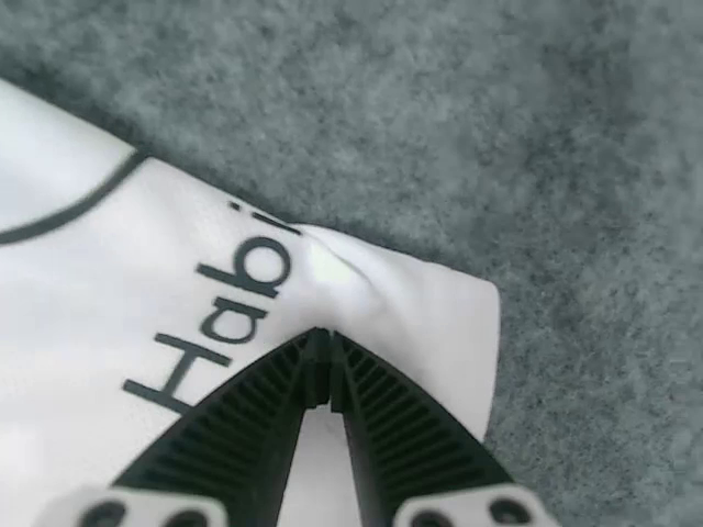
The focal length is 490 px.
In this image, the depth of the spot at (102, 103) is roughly 10.4 cm.
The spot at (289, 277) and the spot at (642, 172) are 9.8 cm apart.
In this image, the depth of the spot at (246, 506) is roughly 7.8 cm.
